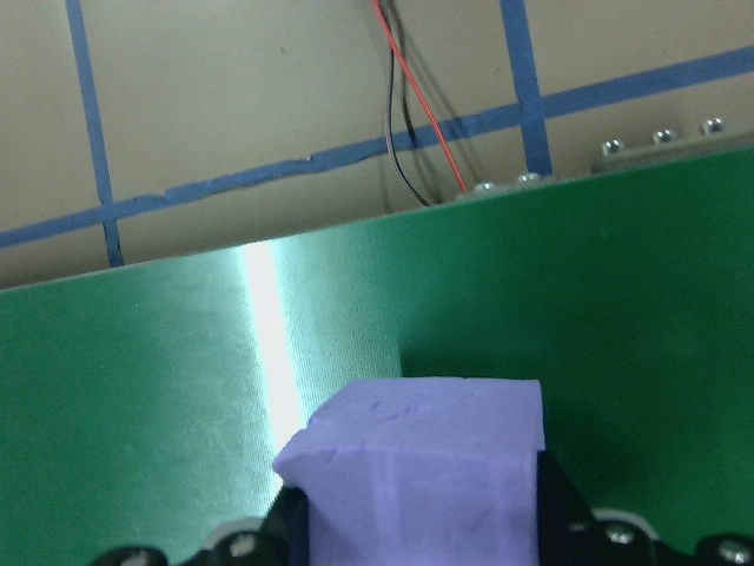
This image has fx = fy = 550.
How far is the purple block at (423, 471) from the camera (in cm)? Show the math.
True span: about 6.3 cm
Edges: (278, 471), (535, 471)
Span in the image = 535 - 278 = 257 px
Depth = focal length * true span / span in the image = 550 * 6.3 / 257 = 13.5 cm
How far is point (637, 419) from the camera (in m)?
0.17
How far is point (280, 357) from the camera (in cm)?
20.4
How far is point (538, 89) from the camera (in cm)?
23.3
